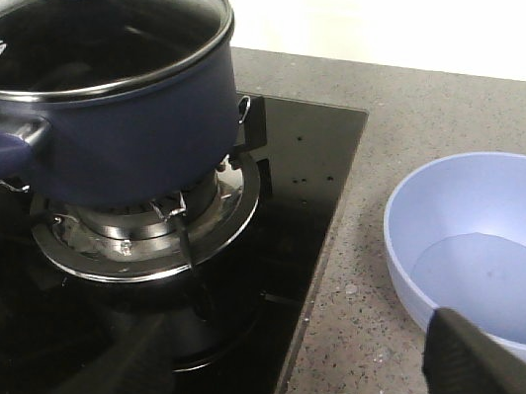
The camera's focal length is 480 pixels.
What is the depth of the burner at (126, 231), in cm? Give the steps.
Physical size ≈ 15.9 cm
Endpoints: (42, 249), (257, 205)
Apparent size = √((257 - 42)² + (249 - 205)²) = 219 px
Depth = focal length · physical size / apparent size = 480 · 15.9 / 219 = 34.8 cm
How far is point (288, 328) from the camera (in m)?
0.31
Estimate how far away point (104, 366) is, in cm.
8.7
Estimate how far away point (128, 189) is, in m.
0.29
